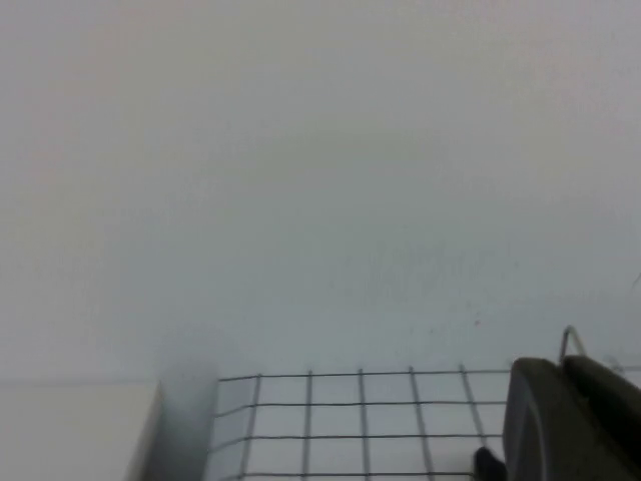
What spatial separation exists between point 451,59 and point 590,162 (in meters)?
0.16

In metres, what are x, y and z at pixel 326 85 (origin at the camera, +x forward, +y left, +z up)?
(0.490, -0.007, 0.132)

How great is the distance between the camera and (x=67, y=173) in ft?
1.70

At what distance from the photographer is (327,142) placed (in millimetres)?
513

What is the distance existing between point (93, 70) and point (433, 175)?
293mm

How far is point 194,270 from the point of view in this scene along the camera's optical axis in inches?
22.20

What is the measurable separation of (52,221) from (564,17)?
0.46 metres

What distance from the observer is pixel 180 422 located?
640 mm

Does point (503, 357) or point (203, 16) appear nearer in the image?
point (203, 16)

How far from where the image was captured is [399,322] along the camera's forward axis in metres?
0.60

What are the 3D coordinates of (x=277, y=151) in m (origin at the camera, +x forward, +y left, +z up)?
(0.515, 0.033, 0.083)

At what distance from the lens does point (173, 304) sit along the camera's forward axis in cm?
57.9

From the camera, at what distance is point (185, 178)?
0.52m

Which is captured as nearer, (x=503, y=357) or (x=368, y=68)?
(x=368, y=68)

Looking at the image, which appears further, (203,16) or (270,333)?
(270,333)

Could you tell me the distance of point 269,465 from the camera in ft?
1.65

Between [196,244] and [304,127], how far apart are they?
0.15m

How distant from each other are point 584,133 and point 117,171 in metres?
0.40

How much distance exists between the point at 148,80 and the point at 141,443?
1.036 ft

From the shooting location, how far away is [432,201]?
21.36 inches

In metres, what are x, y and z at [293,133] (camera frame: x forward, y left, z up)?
(0.508, 0.019, 0.097)
